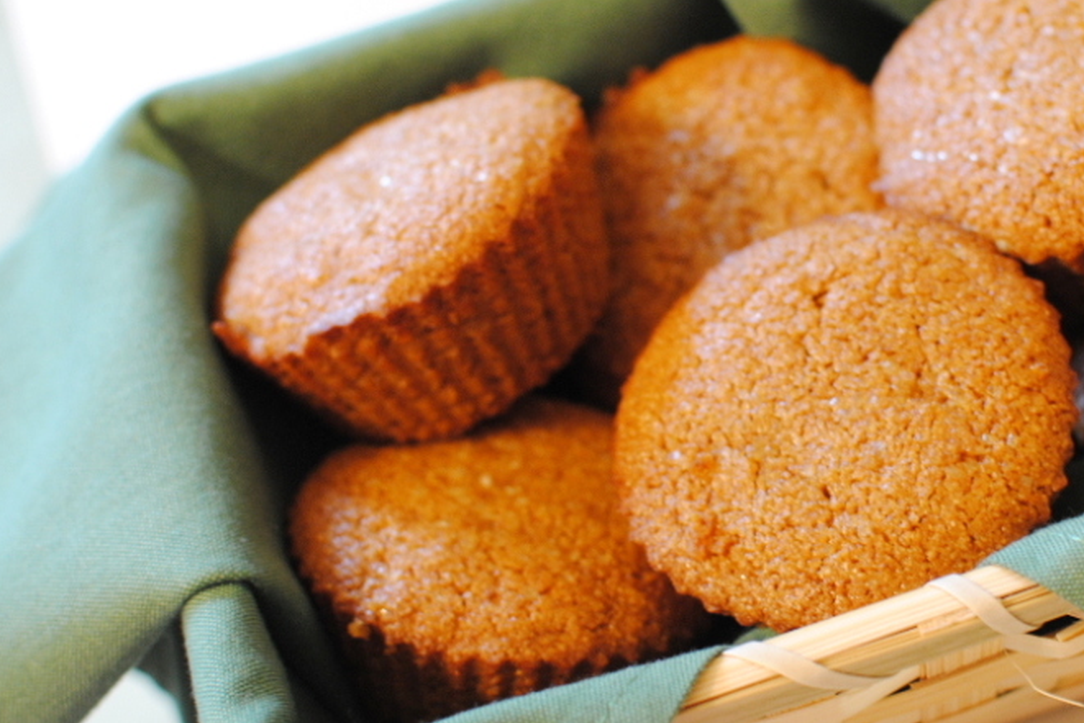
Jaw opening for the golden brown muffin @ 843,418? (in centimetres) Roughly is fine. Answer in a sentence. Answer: In reality, the golden brown muffin @ 843,418 is 7 centimetres wide.
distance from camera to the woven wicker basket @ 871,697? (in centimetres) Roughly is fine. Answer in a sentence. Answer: The woven wicker basket @ 871,697 is at a depth of 24 centimetres.
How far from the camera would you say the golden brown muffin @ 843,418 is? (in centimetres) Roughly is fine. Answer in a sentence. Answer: The distance between the lens and the golden brown muffin @ 843,418 is 26 centimetres.
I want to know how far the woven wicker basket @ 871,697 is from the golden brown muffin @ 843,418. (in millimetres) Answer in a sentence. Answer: Taking depth into account, the woven wicker basket @ 871,697 and the golden brown muffin @ 843,418 are 44 millimetres apart.
